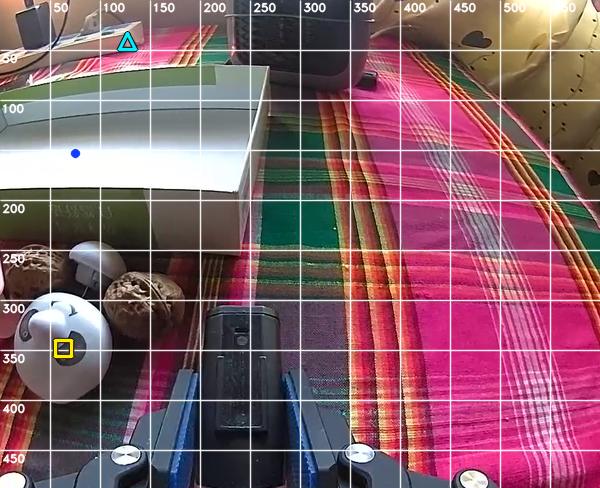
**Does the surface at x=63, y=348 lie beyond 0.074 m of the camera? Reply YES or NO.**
YES.

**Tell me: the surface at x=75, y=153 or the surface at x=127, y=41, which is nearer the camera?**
The surface at x=75, y=153.

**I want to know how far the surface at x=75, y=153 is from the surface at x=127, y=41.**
0.274 m.

